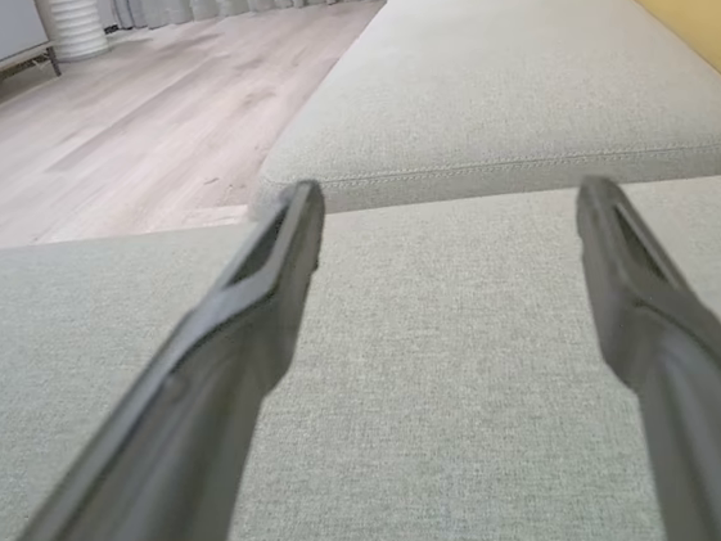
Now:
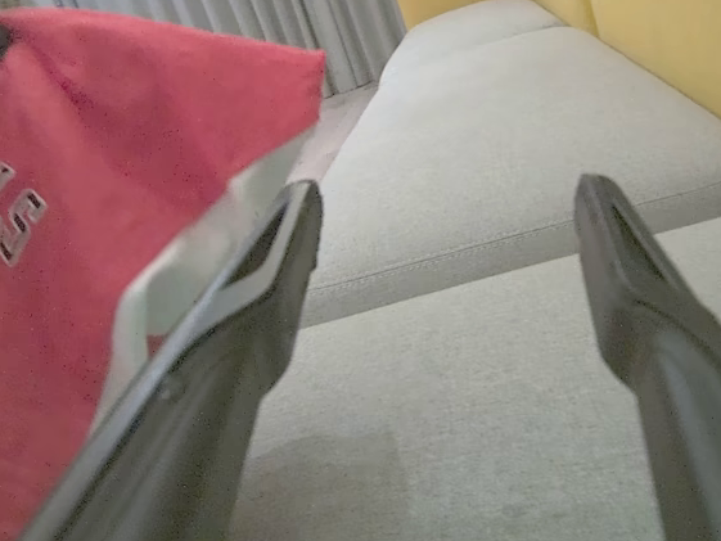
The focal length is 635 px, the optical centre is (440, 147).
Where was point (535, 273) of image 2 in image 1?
[532, 199]
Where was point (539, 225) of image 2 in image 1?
[538, 156]
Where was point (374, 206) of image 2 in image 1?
[375, 112]
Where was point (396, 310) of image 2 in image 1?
[390, 212]
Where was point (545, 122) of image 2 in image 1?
[557, 58]
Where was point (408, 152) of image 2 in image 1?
[414, 66]
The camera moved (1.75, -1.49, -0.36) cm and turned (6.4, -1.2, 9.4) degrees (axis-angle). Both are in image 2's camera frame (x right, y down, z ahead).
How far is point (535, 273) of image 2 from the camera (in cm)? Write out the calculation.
In image 1: (532, 199)
Lens distortion: small
Without the rotation = (532, 199) rotated by (-6.4, 1.2, -9.4) degrees = (560, 254)
Parallax in x = 560 - 535 = 25 px
Pixels from centre = 560 - 440 = 120 px
Depth = (focal length × move right - pixels from centre × move ahead) / parallax = (635 × 1.75 - 120 × (-0.36)) / 25 = (1111.25 - (-43.2)) / 25 = 1154.45 / 25 = 46.2 cm
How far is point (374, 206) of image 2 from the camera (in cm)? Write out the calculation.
In image 1: (375, 112)
Lens distortion: small
Without the rotation = (375, 112) rotated by (-6.4, 1.2, -9.4) degrees = (389, 193)
Parallax in x = 389 - 374 = 15 px
Pixels from centre = 389 - 440 = -51 px
Depth = (focal length × move right - pixels from centre × move ahead) / parallax = (635 × 1.75 - (-51) × (-0.36)) / 15 = (1111.25 - 18.36) / 15 = 1092.89 / 15 = 72.9 cm
